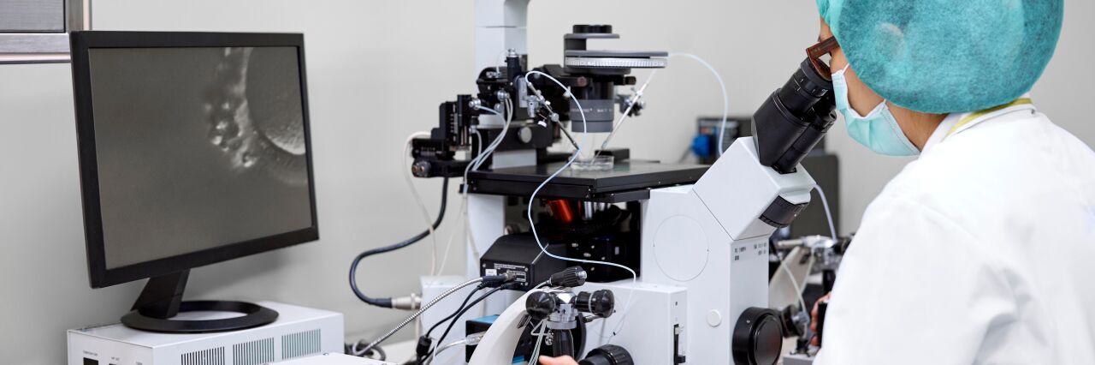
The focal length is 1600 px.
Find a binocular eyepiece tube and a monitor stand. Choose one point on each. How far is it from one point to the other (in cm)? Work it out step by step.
Binocular eyepiece tube: pixel (794, 118), depth ≈ 179.1 cm
Monitor stand: pixel (173, 303), depth ≈ 201.4 cm
Difference across the image ≈ 77.9 cm
Depth difference = 201.4 − 179.1 = 22.3 cm
Total distance = √(difference across the image² + depth difference²) = √(77.9² + 22.3²) = 81.0 cm
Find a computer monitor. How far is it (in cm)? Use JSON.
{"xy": [190, 161], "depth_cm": 196.7}
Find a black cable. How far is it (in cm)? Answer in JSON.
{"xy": [393, 248], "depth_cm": 219.4}
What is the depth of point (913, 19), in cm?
142.0
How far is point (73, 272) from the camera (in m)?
2.04
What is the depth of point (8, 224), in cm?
197.0
